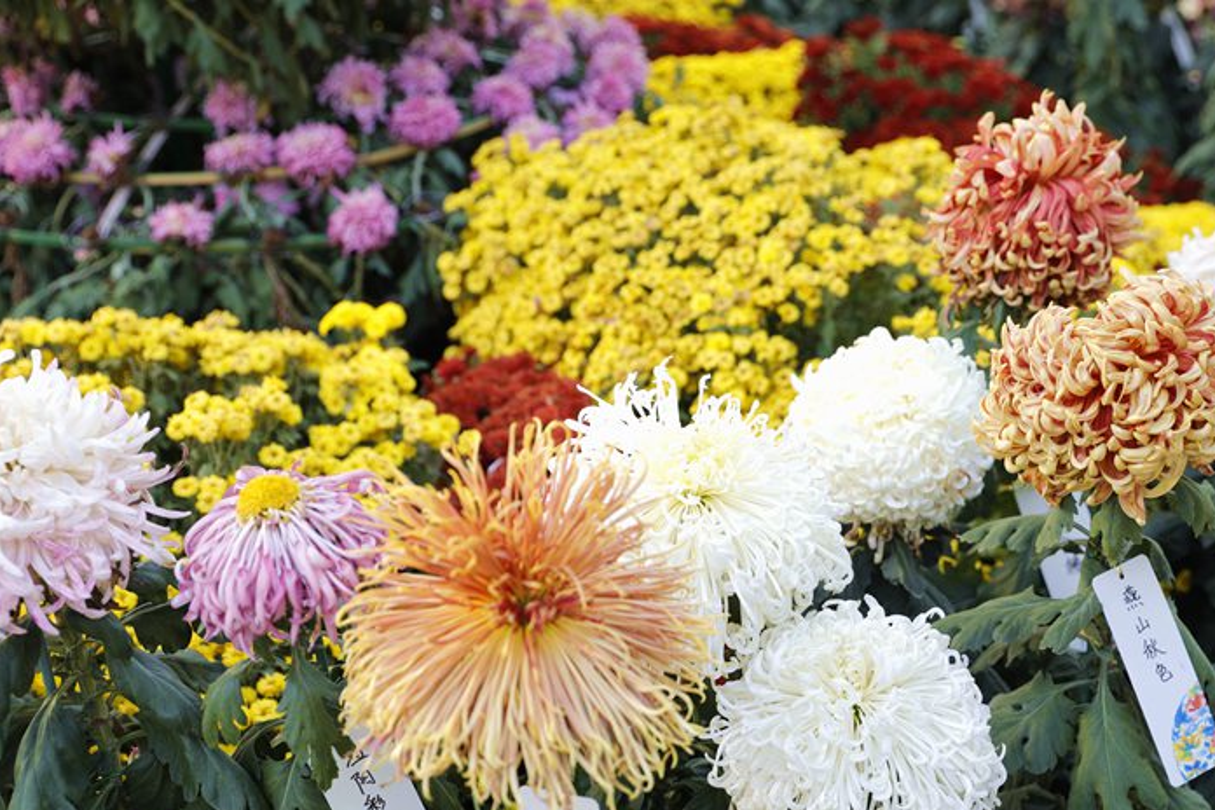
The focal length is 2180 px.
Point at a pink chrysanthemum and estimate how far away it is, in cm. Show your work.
Location: (1036, 210)
Edge pixels: (969, 299), (1095, 126)
Size in the image = sqrt((1095 - 969)^2 + (299 - 126)^2) = 214 px
Physical size: about 13.8 cm
Distance = focal length * physical size / size in the image = 2180 * 13.8 / 214 = 140.6 cm
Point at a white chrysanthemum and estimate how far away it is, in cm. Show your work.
Location: (854, 749)
Edge pixels: (718, 749), (994, 749)
Size in the image = 994 - 718 = 276 px
Physical size: about 14.8 cm
Distance = focal length * physical size / size in the image = 2180 * 14.8 / 276 = 116.9 cm
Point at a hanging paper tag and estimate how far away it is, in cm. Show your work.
Location: (1160, 669)
Edge pixels: (1119, 566), (1200, 774)
Size in the image = sqrt((1200 - 1119)^2 + (774 - 566)^2) = 223 px
Physical size: about 12.9 cm
Distance = focal length * physical size / size in the image = 2180 * 12.9 / 223 = 126.1 cm
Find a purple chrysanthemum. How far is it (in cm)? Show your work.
Location: (278, 556)
Edge pixels: (185, 615), (379, 486)
Size in the image = sqrt((379 - 185)^2 + (615 - 486)^2) = 233 px
Physical size: about 12.2 cm
Distance = focal length * physical size / size in the image = 2180 * 12.2 / 233 = 114.1 cm
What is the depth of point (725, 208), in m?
2.087
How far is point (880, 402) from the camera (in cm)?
134.0
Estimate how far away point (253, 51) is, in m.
2.261
